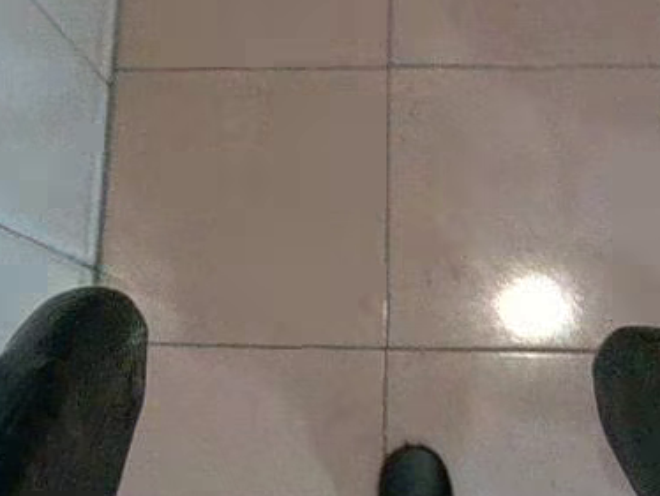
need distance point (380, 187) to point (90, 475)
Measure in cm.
Approximately 67.6 centimeters.
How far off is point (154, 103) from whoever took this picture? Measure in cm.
Approximately 78.6 centimeters.
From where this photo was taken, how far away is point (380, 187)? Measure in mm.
Approximately 745 millimeters.
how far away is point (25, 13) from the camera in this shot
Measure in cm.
Approximately 58.2 centimeters.
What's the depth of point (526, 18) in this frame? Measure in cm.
Approximately 77.3 centimeters.
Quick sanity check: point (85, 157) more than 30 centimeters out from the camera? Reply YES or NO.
YES.
